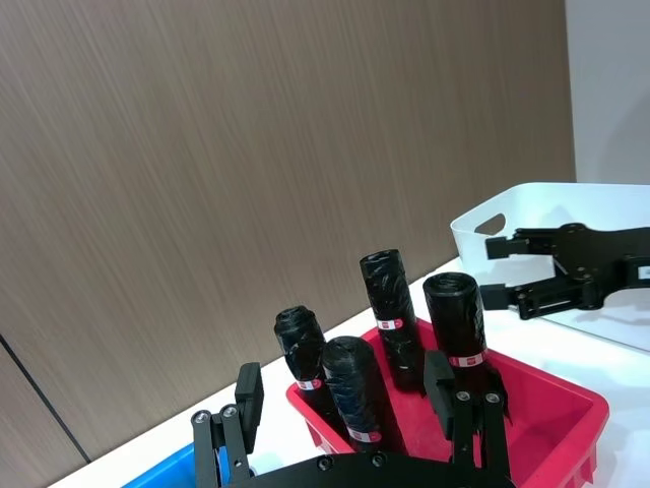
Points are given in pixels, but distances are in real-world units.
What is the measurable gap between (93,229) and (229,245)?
0.163 meters

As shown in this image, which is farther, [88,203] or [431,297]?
[88,203]

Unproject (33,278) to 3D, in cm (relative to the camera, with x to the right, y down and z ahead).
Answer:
(-33.5, 4.5, 45.2)

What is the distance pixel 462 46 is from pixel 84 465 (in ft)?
2.722

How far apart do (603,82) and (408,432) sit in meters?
0.730

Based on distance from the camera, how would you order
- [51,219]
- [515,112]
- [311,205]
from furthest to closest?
[515,112] > [311,205] > [51,219]

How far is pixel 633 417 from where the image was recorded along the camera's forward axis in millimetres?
363

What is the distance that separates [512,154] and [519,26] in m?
0.223

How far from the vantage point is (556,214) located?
0.635 m

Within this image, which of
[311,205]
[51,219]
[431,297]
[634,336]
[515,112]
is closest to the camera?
[431,297]

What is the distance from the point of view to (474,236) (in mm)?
543

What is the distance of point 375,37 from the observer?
58.8 centimetres

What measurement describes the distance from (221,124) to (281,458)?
406 mm

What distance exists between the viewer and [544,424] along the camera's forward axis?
36.1cm

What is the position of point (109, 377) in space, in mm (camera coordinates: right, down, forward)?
(-279, 178, 508)

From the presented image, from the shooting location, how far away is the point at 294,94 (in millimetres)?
550

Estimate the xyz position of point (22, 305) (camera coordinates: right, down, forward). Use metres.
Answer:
(-0.347, 0.077, 0.453)

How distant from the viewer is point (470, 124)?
0.700 meters

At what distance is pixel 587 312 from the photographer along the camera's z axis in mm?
452

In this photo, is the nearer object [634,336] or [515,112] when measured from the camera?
[634,336]

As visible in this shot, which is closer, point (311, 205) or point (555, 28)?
point (311, 205)

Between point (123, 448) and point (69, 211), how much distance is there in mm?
317

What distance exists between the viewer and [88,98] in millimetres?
447
